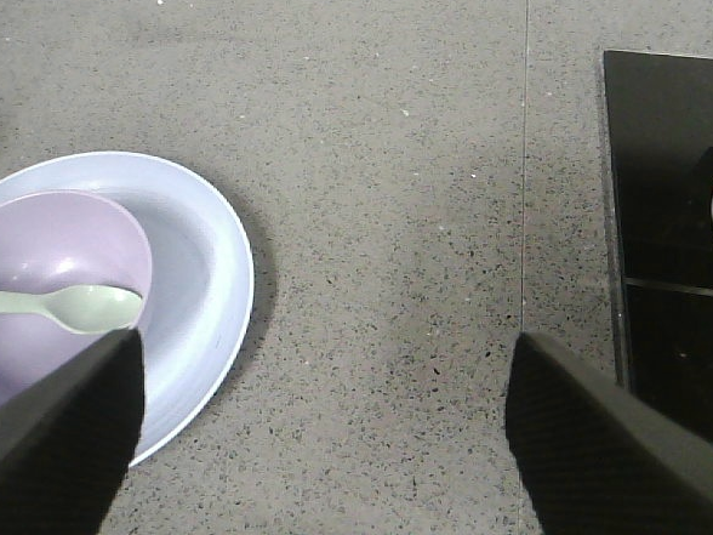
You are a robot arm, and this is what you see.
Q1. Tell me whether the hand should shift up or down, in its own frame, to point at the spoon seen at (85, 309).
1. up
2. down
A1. 2

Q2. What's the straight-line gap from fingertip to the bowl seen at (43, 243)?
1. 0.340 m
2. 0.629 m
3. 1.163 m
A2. 1

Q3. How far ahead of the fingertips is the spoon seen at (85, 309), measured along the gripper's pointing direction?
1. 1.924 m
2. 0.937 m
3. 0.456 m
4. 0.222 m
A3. 4

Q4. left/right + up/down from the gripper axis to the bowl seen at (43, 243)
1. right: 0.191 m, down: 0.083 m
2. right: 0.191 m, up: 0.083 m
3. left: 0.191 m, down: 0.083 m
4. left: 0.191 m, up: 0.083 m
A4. 3

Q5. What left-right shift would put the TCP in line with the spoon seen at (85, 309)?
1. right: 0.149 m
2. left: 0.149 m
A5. 2

